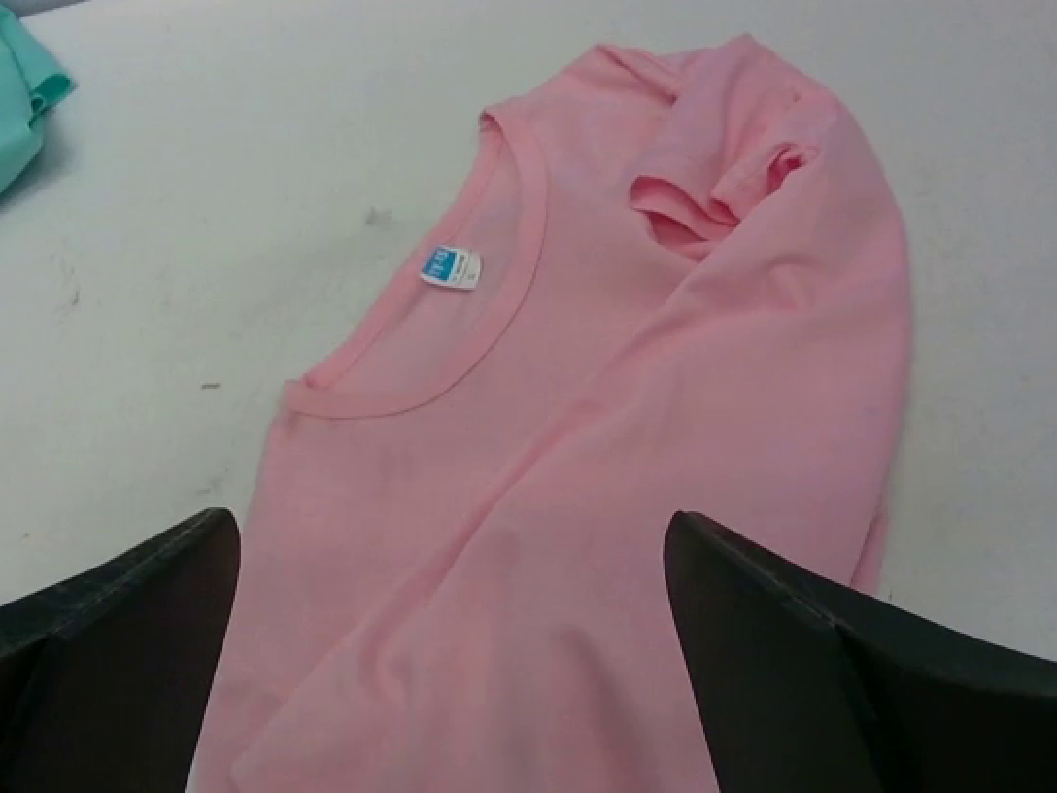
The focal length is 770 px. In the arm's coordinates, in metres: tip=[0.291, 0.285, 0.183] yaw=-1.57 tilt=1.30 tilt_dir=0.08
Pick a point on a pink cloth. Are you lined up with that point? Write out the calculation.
Pink cloth: pixel (451, 706)
Where the gripper would land if lowered vertically: (569, 642)
Offset right in the picture ~ -0.049 m
Offset up in the picture ~ -0.024 m
Picture right, in the arm's axes = (cos(yaw), sin(yaw)) = (cos(-1.57), sin(-1.57)) = (0.001, -1.000)
Picture up, in the arm's axes = (-sin(yaw), cos(yaw)) = (1.000, 0.001)
Move = offset right * picture right + offset up * picture up = -0.049 * (0.001, -1.000) + (-0.024) * (1.000, 0.001) = (-0.024, 0.049) m
New position = tip + move = (0.291, 0.285) + (-0.024, 0.049) = (0.267, 0.334) m
Length of the move = sqrt((-0.024)**2 + 0.049**2) = 0.055 m
Lined up (within 0.02 m)? 0.055 >= 0.02, so no
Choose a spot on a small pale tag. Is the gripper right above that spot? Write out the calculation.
Small pale tag: pixel (451, 267)
Where the gripper would land if lowered vertically: (569, 642)
Offset right in the picture ~ -0.049 m
Offset up in the picture ~ 0.189 m
Picture right, in the arm's axes = (cos(yaw), sin(yaw)) = (cos(-1.57), sin(-1.57)) = (0.001, -1.000)
Picture up, in the arm's axes = (-sin(yaw), cos(yaw)) = (1.000, 0.001)
Move = offset right * picture right + offset up * picture up = -0.049 * (0.001, -1.000) + 0.189 * (1.000, 0.001) = (0.189, 0.049) m
New position = tip + move = (0.291, 0.285) + (0.189, 0.049) = (0.480, 0.334) m
Length of the move = sqrt(0.189**2 + 0.049**2) = 0.195 m
Lined up (within 0.02 m)? 0.195 >= 0.02, so no
